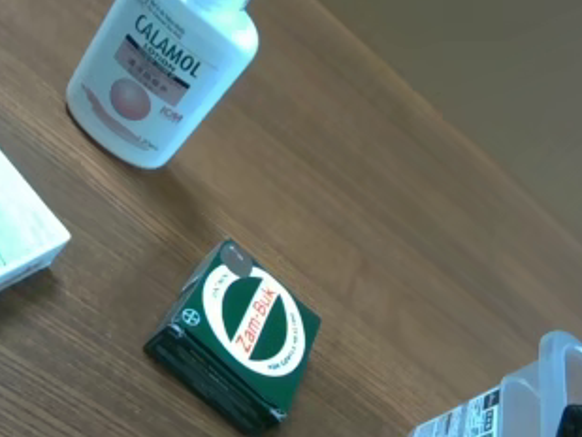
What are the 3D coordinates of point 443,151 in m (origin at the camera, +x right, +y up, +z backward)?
(0.141, 0.062, -0.577)

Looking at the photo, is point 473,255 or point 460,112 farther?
point 460,112

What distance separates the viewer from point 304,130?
438 millimetres

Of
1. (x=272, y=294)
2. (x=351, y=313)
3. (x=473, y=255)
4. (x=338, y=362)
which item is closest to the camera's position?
(x=272, y=294)

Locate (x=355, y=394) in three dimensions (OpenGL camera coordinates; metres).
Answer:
(0.033, -0.092, -0.320)

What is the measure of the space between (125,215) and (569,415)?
231 millimetres

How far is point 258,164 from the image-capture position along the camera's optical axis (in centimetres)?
38.2

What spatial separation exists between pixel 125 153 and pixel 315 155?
162mm

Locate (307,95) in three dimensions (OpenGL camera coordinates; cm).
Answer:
(1.2, 9.5, -47.4)

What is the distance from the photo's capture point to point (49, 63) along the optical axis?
313 mm

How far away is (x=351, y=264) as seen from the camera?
38.3cm

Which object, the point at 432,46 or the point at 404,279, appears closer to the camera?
the point at 404,279

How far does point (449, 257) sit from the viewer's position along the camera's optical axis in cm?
47.0

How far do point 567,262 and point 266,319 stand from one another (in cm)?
45.0

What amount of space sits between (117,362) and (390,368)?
168 millimetres

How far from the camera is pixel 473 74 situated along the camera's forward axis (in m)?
0.597

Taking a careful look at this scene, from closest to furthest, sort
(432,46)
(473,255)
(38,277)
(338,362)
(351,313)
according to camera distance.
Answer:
(38,277)
(338,362)
(351,313)
(473,255)
(432,46)

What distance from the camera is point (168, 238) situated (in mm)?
297

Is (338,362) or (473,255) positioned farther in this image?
(473,255)

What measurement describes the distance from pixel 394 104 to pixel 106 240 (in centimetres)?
36.5

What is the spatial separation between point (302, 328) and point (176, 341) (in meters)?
0.063

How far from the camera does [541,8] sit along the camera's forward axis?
0.550 m

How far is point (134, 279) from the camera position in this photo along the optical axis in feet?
0.888
